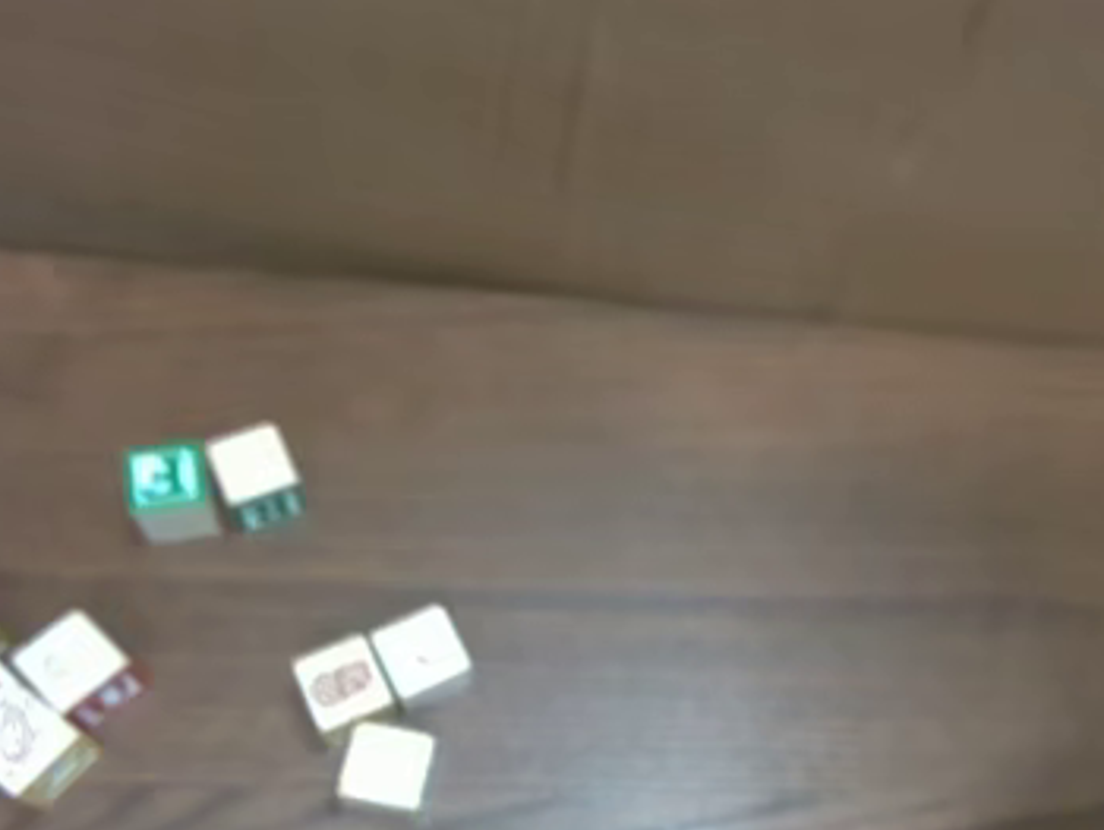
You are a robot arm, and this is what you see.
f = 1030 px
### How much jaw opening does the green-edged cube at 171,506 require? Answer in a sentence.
The green-edged cube at 171,506 is roughly 1.3 inches across.

